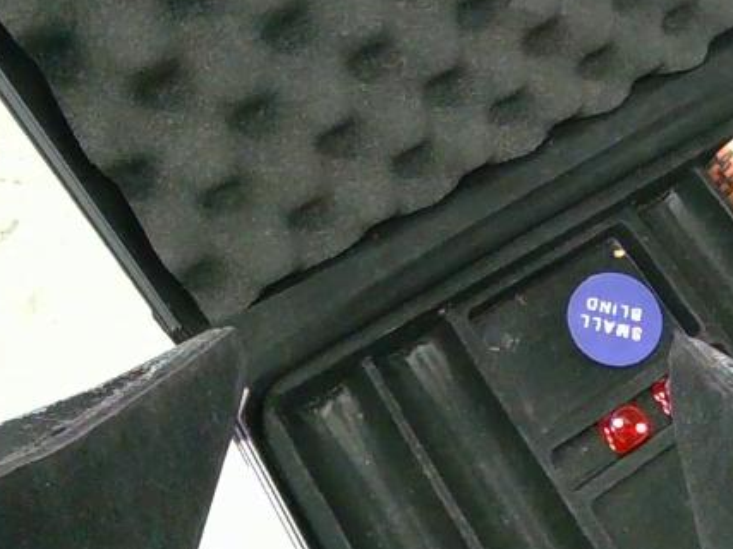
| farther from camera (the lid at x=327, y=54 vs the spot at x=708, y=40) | the spot at x=708, y=40 |
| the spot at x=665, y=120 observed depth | 33 centimeters |
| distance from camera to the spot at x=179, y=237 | 30 centimeters |
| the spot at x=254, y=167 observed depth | 30 centimeters |
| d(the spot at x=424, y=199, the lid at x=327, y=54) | 8 centimeters |
